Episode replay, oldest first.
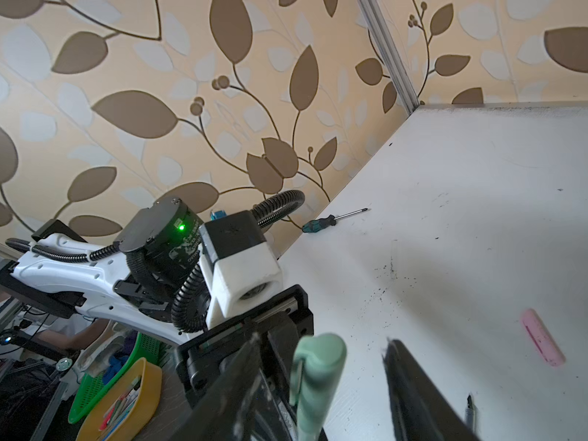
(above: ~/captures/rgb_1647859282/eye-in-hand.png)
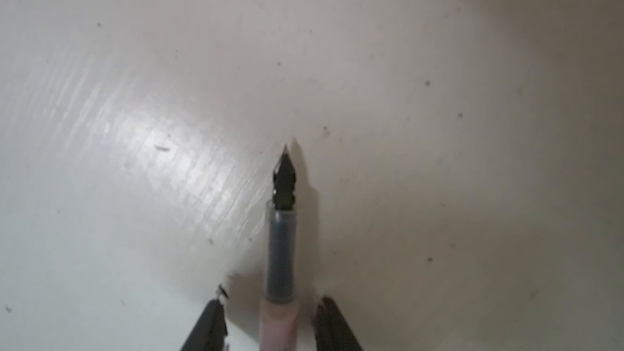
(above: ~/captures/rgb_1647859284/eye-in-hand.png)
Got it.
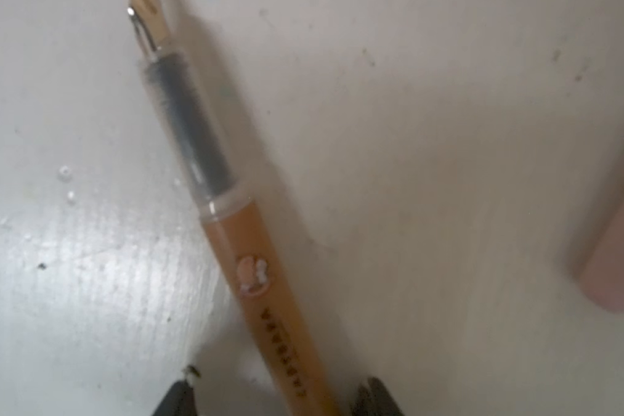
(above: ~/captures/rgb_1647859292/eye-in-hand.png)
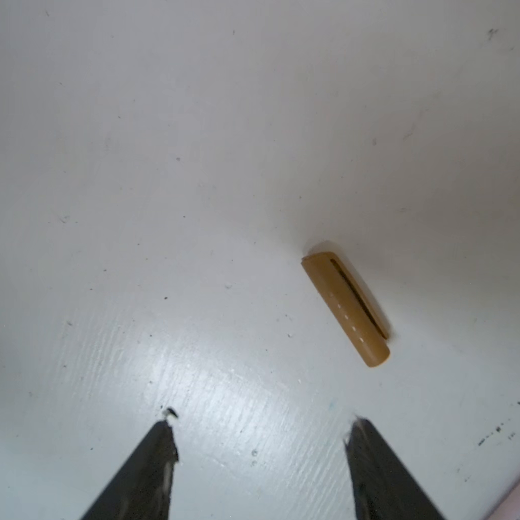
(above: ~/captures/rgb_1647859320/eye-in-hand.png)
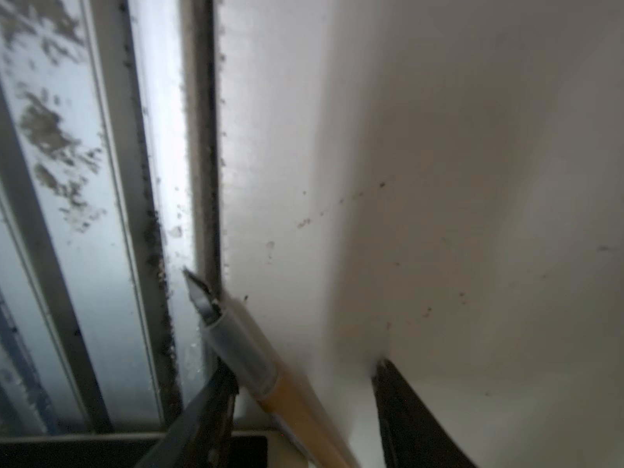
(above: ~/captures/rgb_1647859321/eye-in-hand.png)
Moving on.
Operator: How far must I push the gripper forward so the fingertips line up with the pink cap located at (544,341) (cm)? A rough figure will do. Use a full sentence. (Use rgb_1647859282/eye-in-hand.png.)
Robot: Counting only the direction the gripper points, the pink cap located at (544,341) is ahead of the jaw tips by 13 cm.
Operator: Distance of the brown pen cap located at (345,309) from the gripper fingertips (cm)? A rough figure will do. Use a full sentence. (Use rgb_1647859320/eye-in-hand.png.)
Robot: Distance from the claw tips to the brown pen cap located at (345,309) is estimated at 8 cm.
